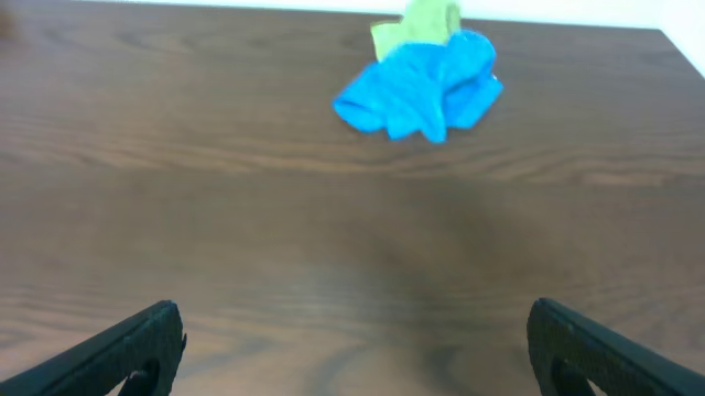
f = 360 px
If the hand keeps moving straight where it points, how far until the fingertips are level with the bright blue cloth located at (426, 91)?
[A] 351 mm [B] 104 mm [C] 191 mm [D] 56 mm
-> [A]
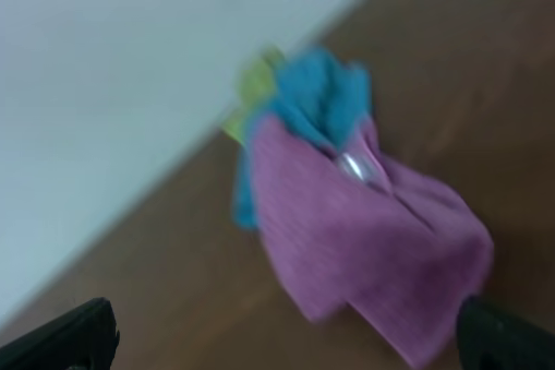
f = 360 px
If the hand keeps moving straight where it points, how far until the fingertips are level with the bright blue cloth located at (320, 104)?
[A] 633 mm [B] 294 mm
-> [B]
